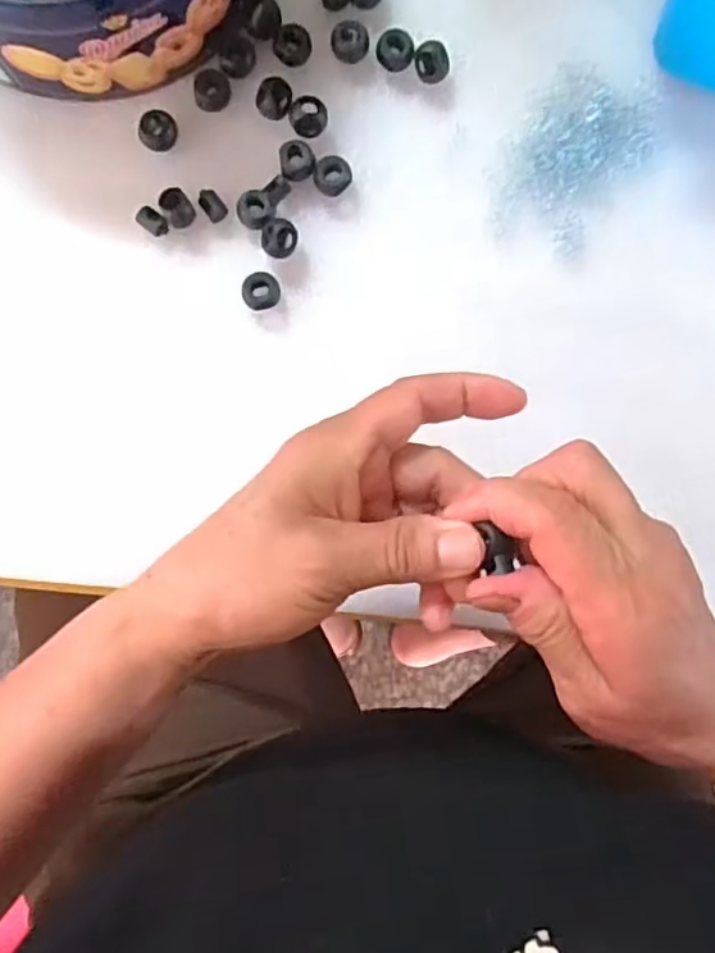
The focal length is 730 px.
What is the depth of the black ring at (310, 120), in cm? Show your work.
Edges: (308, 95), (308, 139)
True span ≈ 2.1 cm
Apparent span = 139 - 95 = 44 px
Depth = focal length · true span / apparent span = 730 · 2.1 / 44 = 34.8 cm
